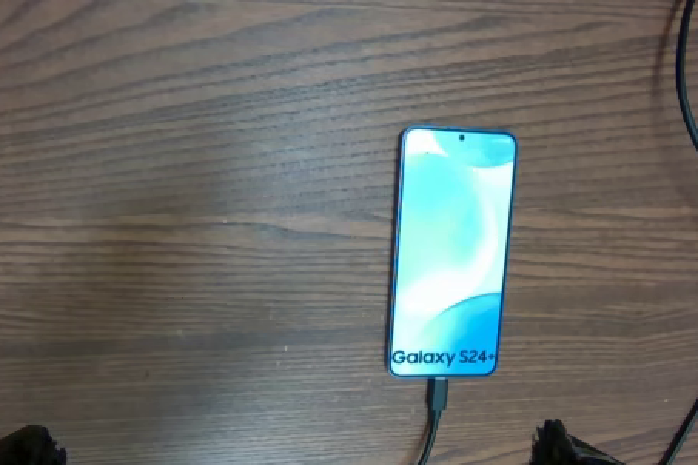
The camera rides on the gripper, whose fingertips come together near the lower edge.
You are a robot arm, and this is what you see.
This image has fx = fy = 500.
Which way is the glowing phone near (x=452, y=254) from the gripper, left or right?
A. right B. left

A

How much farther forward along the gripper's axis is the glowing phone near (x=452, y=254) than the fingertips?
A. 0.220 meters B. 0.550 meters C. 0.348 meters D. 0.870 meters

A

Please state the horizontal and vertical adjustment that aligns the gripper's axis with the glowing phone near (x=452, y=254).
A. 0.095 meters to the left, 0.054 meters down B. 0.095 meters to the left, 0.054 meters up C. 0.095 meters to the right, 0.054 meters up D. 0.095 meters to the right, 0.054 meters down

D

